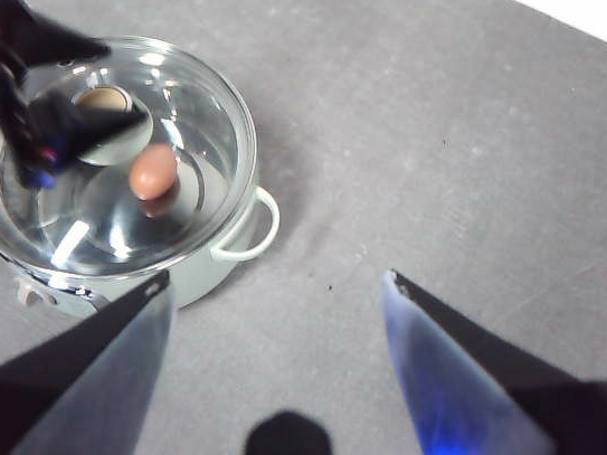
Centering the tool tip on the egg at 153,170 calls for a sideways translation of 12.0 centimetres left.
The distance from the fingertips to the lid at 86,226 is 42.5 centimetres.
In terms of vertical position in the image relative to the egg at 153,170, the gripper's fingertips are further down.
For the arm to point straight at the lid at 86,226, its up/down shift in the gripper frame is 15.1 centimetres down.
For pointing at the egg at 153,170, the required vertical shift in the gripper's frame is down.
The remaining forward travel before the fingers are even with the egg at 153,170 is 33.8 centimetres.
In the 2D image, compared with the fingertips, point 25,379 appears lower.
